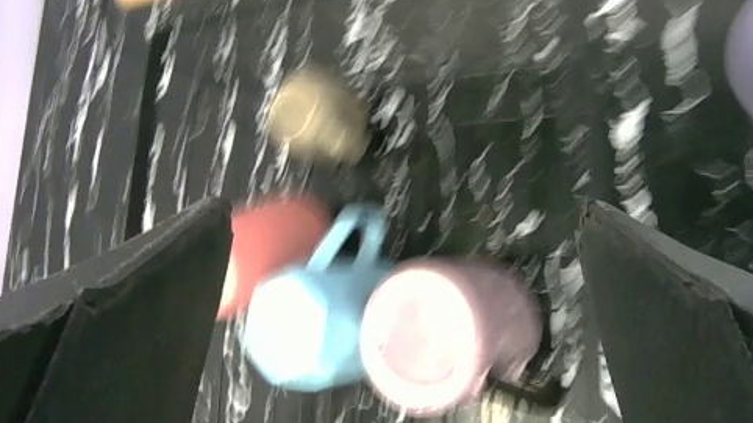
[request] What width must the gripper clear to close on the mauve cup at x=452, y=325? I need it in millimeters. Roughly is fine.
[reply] 84 mm
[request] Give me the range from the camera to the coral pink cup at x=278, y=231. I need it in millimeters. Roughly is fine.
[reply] 448 mm
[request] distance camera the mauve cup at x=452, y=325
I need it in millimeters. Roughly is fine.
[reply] 344 mm
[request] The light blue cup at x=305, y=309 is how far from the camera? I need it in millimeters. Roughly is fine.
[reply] 367 mm
